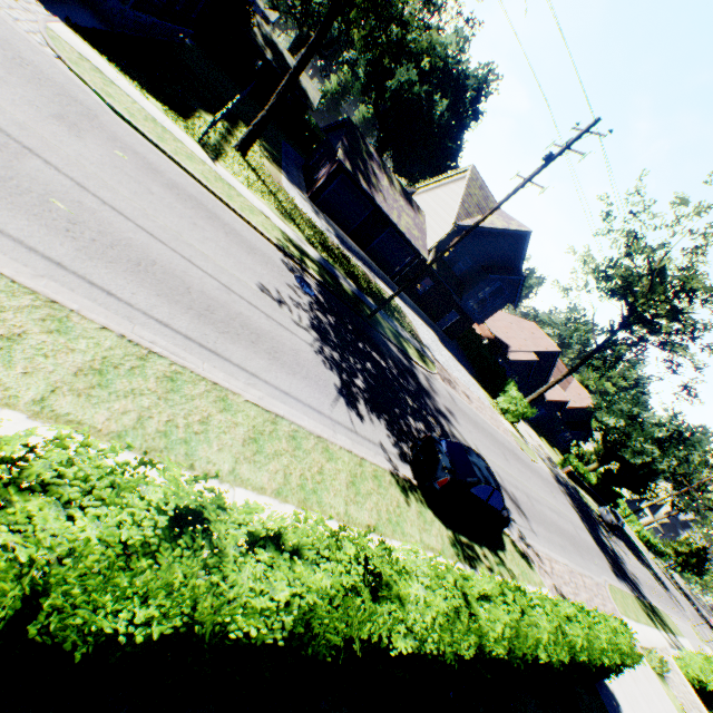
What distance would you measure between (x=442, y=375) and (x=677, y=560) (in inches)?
2665

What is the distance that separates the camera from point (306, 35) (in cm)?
7238

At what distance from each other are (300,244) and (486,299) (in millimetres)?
25540

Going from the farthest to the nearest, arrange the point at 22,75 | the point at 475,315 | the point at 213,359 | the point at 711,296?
the point at 475,315 → the point at 711,296 → the point at 22,75 → the point at 213,359

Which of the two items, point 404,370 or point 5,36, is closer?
point 5,36

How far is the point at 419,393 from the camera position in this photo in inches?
654

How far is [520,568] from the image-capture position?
12.4 meters

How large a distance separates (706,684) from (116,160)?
33.2m

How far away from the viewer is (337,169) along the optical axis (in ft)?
82.7

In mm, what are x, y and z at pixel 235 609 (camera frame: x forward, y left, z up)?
(2943, 998, -2093)

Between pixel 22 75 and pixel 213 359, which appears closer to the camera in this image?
pixel 213 359

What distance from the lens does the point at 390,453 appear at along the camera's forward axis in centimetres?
1061

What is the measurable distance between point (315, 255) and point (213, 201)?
5.99m

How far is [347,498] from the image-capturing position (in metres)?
7.55

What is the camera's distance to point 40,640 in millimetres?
2234

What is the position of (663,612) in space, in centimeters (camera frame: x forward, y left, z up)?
(3044, -2620, -2183)

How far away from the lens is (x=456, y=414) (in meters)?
19.2

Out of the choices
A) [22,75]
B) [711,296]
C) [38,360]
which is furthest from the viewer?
[711,296]

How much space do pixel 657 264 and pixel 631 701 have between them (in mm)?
24293

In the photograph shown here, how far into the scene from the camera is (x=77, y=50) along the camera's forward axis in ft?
37.3

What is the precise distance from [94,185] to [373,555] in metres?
9.30

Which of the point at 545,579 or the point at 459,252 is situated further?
the point at 459,252

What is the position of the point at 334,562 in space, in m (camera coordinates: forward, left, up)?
(4.02, 0.24, -2.32)
